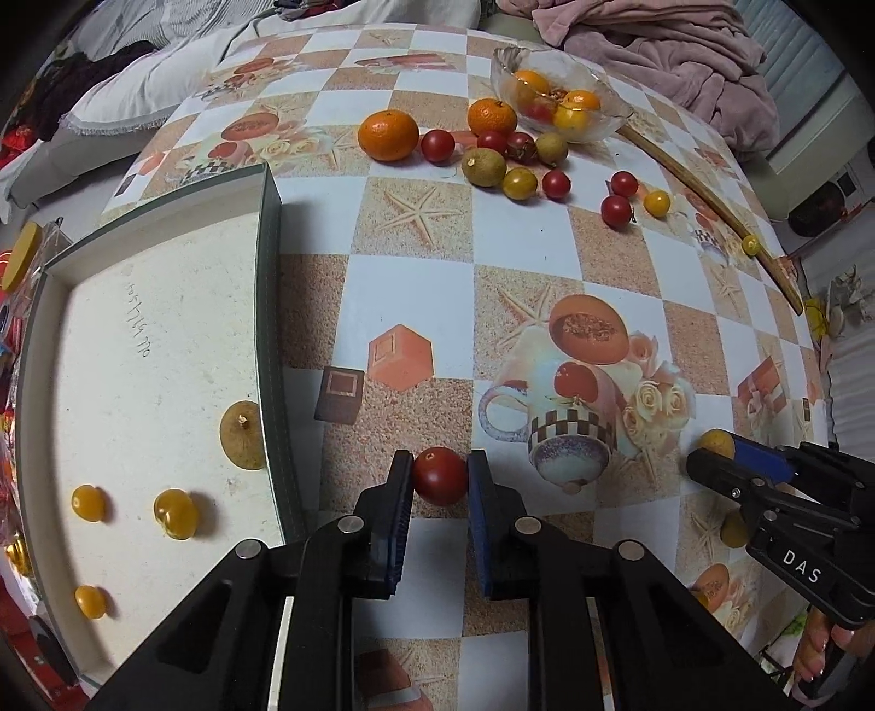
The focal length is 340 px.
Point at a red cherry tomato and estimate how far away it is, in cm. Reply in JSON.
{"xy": [438, 470], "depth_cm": 10.6}
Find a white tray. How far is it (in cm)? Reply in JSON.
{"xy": [153, 327], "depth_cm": 13.6}
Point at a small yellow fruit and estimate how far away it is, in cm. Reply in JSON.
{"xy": [657, 203], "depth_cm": 20.0}
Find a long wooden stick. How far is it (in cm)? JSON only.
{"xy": [672, 166], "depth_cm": 23.4}
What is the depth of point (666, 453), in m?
0.160
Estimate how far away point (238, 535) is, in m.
0.119
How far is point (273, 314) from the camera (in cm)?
13.8
